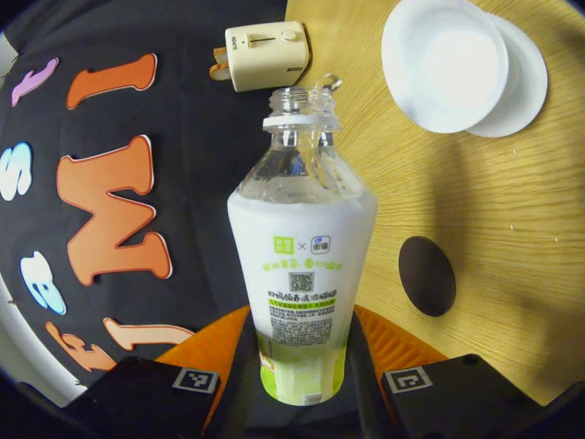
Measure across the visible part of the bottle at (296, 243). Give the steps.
Physical size: about 5.0 cm
Edge pixels: (239, 255), (371, 229)
Size in the image = sqrt((371 - 239)^2 + (255 - 229)^2) = 135 px
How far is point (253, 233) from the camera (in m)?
0.081
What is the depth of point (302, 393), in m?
0.104
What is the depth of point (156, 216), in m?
0.466
